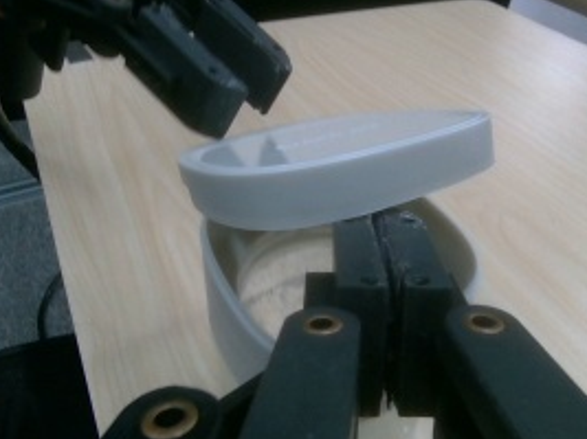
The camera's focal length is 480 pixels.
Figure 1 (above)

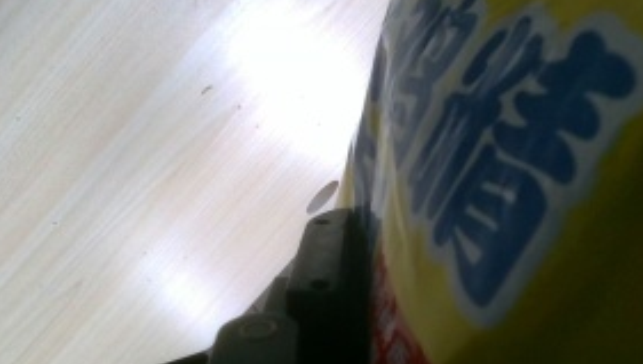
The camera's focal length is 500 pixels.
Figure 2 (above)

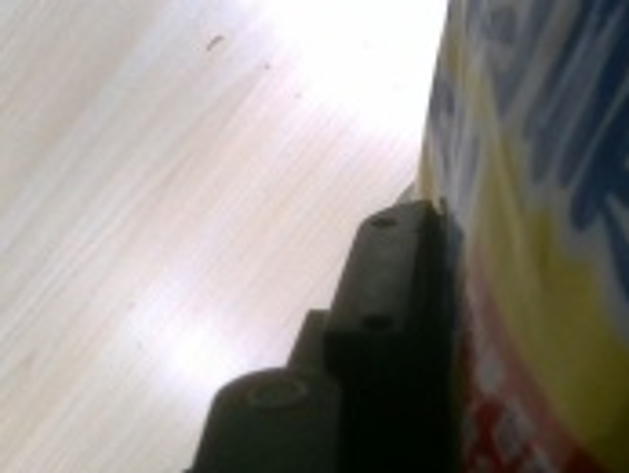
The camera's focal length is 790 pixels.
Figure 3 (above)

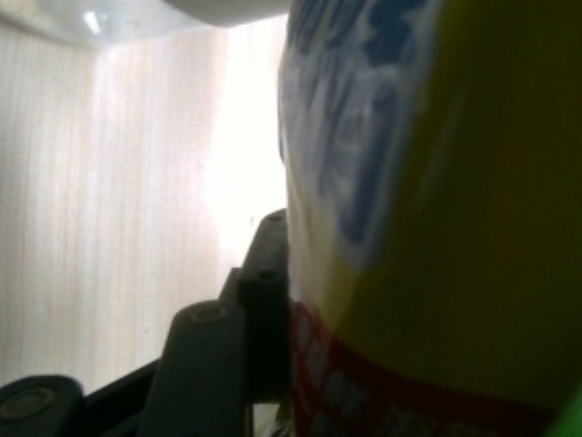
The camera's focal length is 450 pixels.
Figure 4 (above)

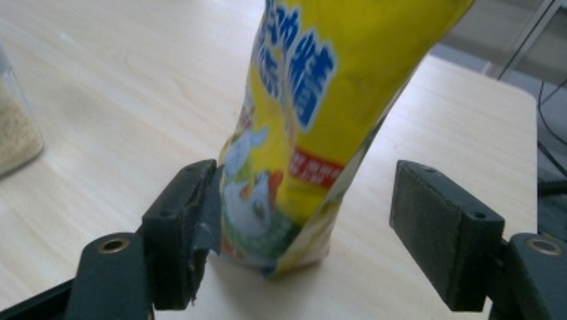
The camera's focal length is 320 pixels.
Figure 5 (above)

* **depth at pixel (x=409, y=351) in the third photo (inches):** 3
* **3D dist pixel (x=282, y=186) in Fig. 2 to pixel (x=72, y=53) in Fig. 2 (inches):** 4
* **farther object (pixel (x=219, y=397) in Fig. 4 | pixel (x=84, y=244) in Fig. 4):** pixel (x=84, y=244) in Fig. 4
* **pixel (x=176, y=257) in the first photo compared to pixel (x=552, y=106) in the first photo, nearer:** pixel (x=176, y=257) in the first photo
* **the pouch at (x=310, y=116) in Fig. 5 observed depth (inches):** 4
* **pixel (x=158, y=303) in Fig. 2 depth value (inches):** 10
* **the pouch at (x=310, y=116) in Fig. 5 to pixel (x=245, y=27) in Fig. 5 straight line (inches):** 16
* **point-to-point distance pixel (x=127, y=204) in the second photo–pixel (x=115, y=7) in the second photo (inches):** 3
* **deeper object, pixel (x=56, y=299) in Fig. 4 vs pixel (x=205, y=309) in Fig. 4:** pixel (x=56, y=299) in Fig. 4
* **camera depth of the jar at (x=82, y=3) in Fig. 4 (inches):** 7
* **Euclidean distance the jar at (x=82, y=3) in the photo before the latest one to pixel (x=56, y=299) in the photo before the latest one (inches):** 5
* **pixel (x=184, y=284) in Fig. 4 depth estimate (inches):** 10
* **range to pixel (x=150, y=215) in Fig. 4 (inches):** 9
